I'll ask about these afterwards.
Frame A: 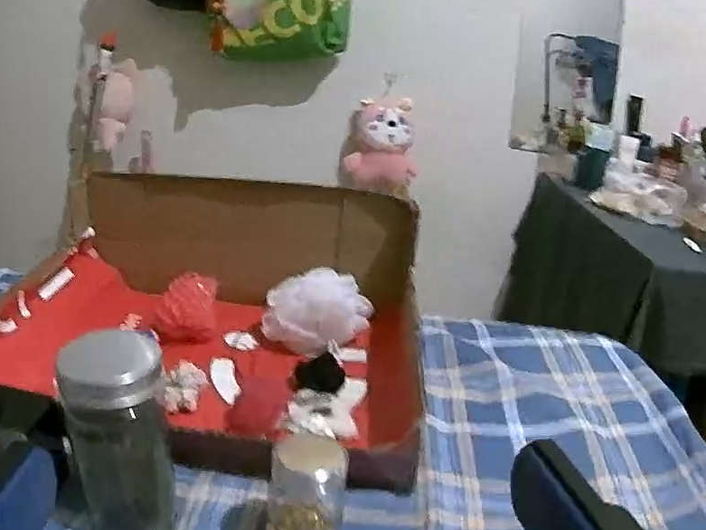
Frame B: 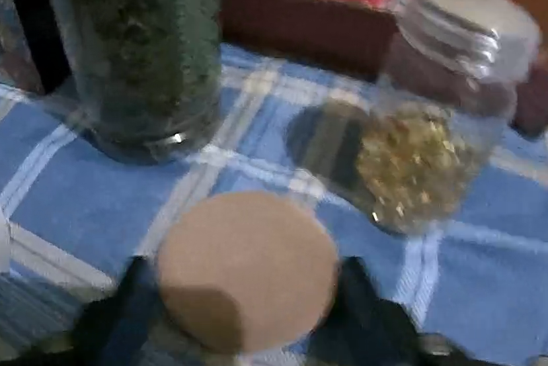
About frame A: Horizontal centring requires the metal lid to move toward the right.
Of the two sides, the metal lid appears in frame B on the right.
